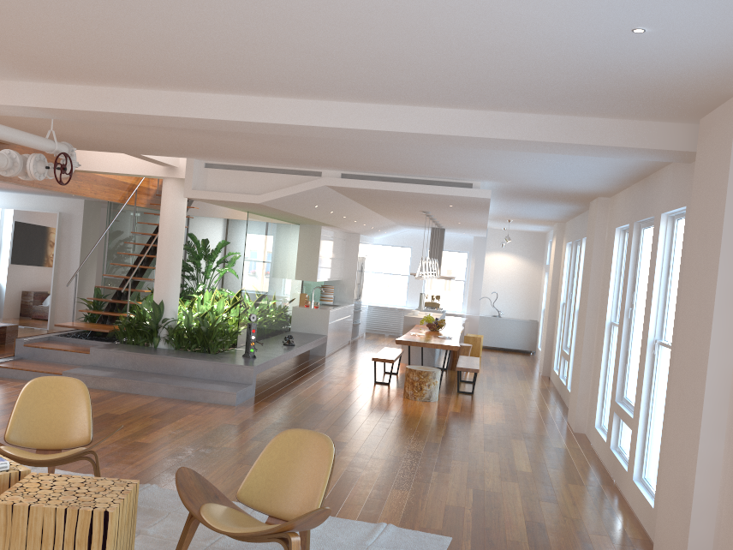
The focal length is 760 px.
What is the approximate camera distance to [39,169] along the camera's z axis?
608cm

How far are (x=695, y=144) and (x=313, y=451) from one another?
3.03 meters

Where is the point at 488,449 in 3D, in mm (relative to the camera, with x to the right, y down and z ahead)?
(1209, 1726, 7486)

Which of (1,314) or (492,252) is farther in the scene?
(492,252)

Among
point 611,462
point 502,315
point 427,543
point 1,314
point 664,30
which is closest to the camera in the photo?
point 664,30

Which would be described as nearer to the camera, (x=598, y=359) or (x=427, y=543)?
(x=427, y=543)

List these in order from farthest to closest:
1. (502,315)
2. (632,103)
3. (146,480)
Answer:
(502,315)
(146,480)
(632,103)

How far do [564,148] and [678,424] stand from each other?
192cm

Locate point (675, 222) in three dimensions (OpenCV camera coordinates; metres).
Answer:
(2.41, -0.41, 5.92)

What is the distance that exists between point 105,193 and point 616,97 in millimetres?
8688

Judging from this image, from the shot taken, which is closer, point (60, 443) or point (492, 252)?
point (60, 443)

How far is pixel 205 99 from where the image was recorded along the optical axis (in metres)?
5.27

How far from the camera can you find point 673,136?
4805mm

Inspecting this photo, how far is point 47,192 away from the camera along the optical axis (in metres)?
12.1

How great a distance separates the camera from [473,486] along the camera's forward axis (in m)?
6.16

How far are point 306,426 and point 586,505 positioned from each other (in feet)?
9.84

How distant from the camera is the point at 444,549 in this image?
4713 mm

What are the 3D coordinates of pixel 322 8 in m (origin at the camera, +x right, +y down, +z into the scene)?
(-0.19, -1.12, 3.23)

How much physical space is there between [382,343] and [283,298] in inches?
159

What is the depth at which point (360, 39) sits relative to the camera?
3631 mm

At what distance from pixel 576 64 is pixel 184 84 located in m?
2.60

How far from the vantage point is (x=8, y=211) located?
13550 millimetres

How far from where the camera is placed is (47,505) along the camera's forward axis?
3.44 m
